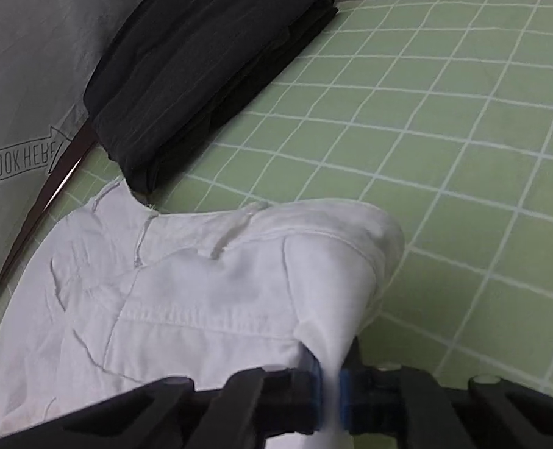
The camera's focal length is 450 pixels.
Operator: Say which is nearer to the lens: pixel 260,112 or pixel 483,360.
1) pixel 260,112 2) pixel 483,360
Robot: 2
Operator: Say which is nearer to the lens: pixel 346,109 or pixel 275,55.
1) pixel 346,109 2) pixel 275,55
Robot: 1
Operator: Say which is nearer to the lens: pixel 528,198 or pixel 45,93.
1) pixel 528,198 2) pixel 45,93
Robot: 1
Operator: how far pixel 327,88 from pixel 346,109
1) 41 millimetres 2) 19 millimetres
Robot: 1
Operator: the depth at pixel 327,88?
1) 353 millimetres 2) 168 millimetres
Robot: 1
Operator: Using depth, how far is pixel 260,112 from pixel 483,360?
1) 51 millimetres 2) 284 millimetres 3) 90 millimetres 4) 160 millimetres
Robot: 2
